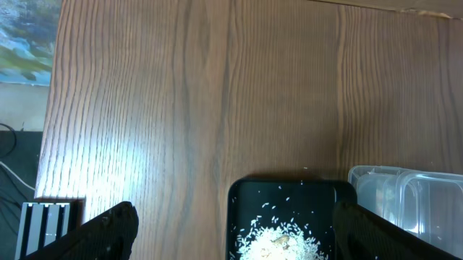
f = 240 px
[request] How far is the black tray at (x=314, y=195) displaced sideways from the gripper fingers?
[reply] right: 0.129 meters
[request] how far in front of the tool tip is the black tray, along the approach
[reply] about 0.218 meters
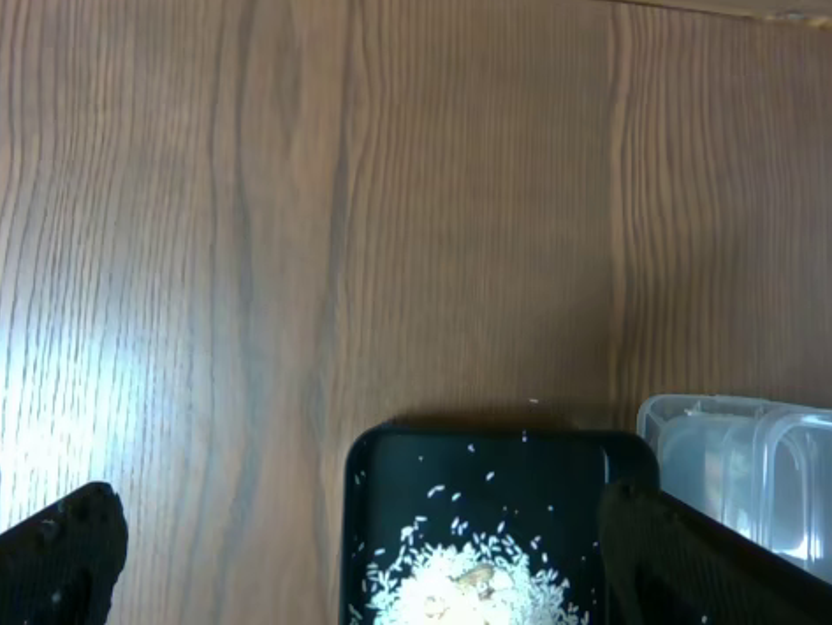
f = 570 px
[request] How far is the black tray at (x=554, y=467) displaced sideways from the gripper fingers?
[reply] right: 0.128 meters
[request] how far in front of the tool tip is the black tray, along the approach
[reply] about 0.217 meters
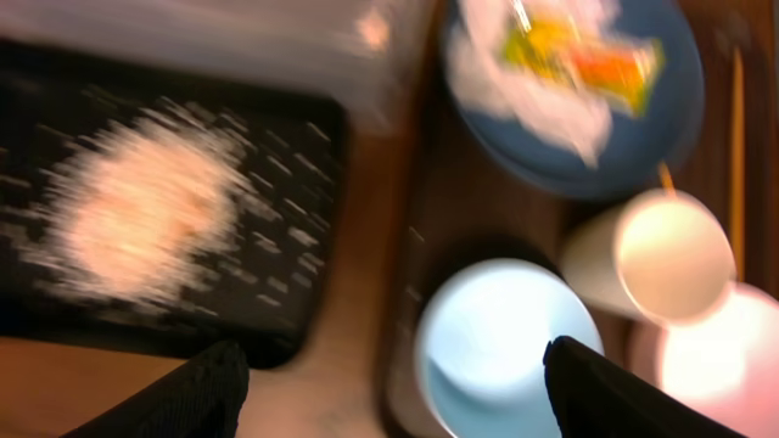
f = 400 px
[request] How far is the cup at (x=648, y=265) displaced sideways from the gripper fingers?
[reply] right: 0.178 meters
[request] how far in front of the tool tip is the cup at (x=648, y=265), along the approach
[reply] about 0.161 meters
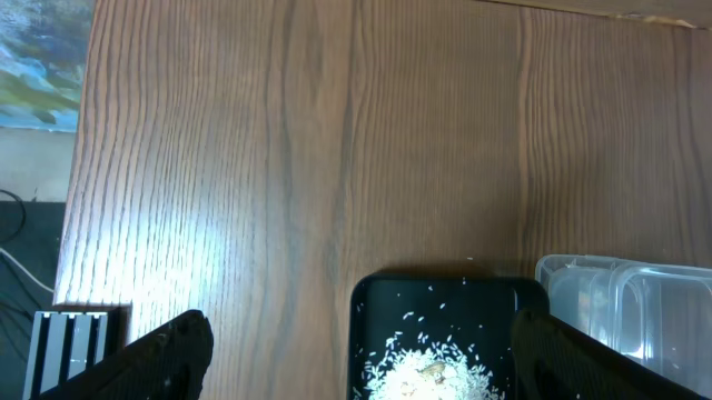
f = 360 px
[request] How far is the black tray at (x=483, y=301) displaced sideways from the gripper fingers?
[reply] right: 0.128 meters
[request] how far in front of the tool tip is the black tray, along the approach
[reply] about 0.216 meters
